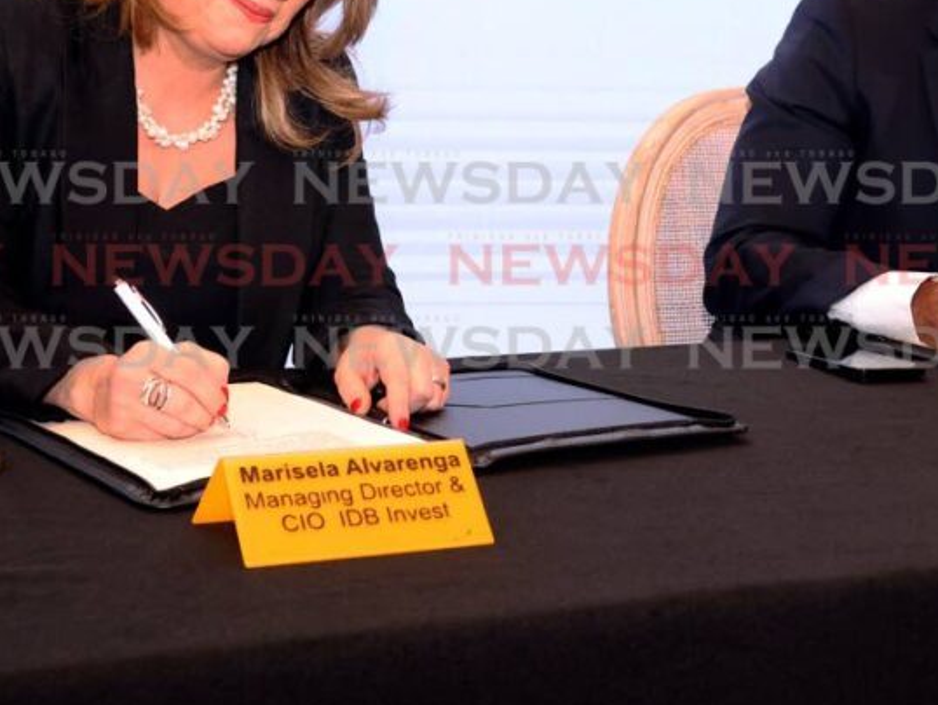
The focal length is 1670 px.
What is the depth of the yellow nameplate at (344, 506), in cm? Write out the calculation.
Edge pixels: (193, 520), (481, 491)
True size: about 18.3 cm
Size in pixels = sqrt((481 - 193)^2 + (520 - 491)^2) = 289 px
Distance from the camera = focal length * true size / size in pixels = 1670 * 18.3 / 289 = 105.7 cm
